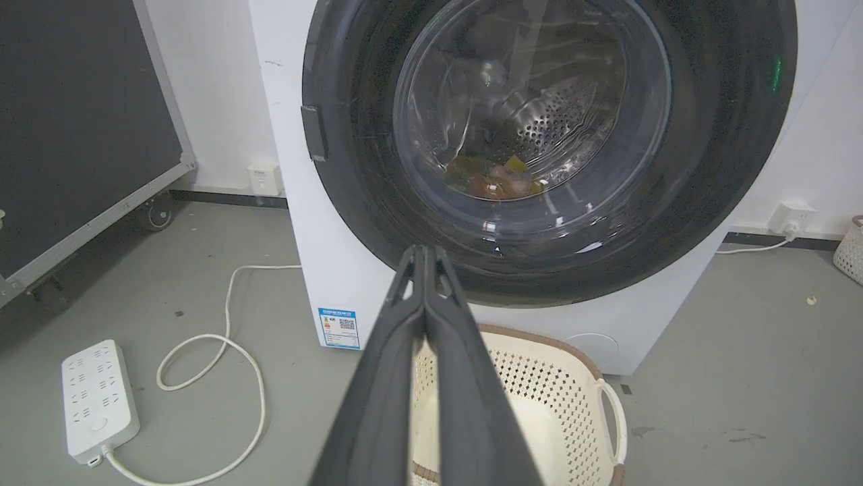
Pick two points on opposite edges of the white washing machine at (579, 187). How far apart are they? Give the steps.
True size ≈ 55.0 cm
Edge pixels: (285, 187), (748, 187)
Apparent size = 748 − 285 = 463 px
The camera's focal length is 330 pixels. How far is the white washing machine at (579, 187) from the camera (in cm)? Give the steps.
Distance from the camera = focal length × true size / apparent size = 330 × 55.0 / 463 = 39.2 cm
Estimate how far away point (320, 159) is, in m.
0.39
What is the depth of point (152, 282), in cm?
83.7
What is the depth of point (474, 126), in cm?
42.3
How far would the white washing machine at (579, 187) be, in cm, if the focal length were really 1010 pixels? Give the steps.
Distance from the camera = focal length × true size / apparent size = 1010 × 55.0 / 463 = 120.0 cm
